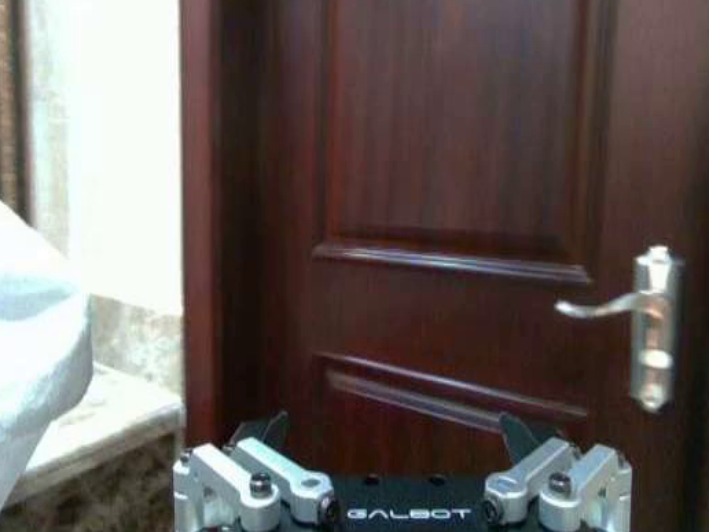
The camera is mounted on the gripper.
[request] Guess how far pixel x=466, y=105 is from the lens.
Options: 61.3 cm | 99.4 cm | 37.8 cm
[reply] 61.3 cm
[request] Say how far pixel x=562, y=190 is from pixel x=466, y=105.
Options: 34.3 cm | 23.1 cm | 15.5 cm | 50.9 cm
[reply] 15.5 cm
[request] Report the point-to-point distance between pixel x=474, y=430 and pixel x=653, y=311.
Options: 25.7 cm | 62.0 cm | 96.4 cm | 40.0 cm
[reply] 25.7 cm
[request] Depth to pixel x=186, y=179, please.
Options: 73.9 cm | 51.5 cm
[reply] 73.9 cm
[request] Pick the farther one: pixel x=205, y=307 or pixel x=614, y=83.
Options: pixel x=614, y=83 | pixel x=205, y=307
[reply] pixel x=205, y=307
[request] how far away is pixel x=653, y=311 from the camera in this shot
Options: 25.7 cm | 89.1 cm | 47.8 cm
[reply] 47.8 cm
[request] What's the distance to pixel x=474, y=430 from the camera position?
Options: 62.6 cm | 43.4 cm
[reply] 62.6 cm
